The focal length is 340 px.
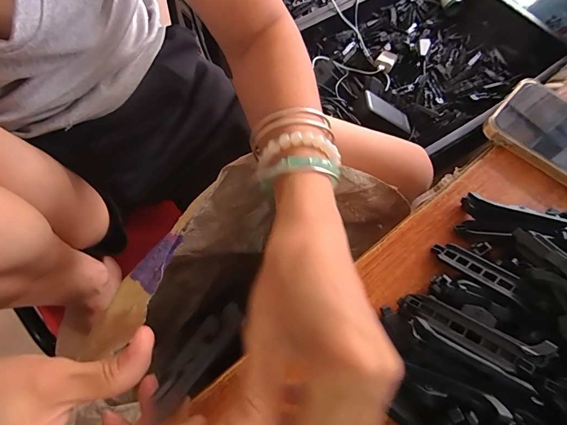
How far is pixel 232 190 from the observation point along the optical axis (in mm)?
358

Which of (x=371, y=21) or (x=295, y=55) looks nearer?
(x=295, y=55)

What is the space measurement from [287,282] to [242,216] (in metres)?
0.238

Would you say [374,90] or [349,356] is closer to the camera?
[349,356]

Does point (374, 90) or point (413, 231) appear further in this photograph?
point (374, 90)

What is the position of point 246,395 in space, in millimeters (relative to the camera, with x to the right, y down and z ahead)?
(-16, 76, 142)

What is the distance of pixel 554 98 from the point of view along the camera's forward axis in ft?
1.088

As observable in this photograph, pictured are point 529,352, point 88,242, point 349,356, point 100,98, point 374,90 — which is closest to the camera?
point 349,356

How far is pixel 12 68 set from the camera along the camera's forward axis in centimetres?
18.5

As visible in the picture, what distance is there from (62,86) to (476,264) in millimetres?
332

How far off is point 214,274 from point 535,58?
0.935 metres

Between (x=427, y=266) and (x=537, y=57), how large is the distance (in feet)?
2.917

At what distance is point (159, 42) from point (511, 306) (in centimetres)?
36.6

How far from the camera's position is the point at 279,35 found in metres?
0.264

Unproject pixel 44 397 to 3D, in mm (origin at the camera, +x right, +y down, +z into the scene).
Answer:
(-108, 84, 148)

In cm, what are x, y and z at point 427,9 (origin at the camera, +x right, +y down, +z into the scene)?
(37.2, -52.9, 93.1)

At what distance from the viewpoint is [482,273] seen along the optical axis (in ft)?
0.826

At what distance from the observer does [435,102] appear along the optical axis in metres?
0.805

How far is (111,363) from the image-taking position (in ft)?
0.533

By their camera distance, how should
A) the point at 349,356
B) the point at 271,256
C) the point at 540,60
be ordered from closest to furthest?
the point at 349,356, the point at 271,256, the point at 540,60

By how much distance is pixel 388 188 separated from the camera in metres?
0.334

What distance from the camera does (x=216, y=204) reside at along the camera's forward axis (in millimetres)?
350

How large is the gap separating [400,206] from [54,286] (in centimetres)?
32.3
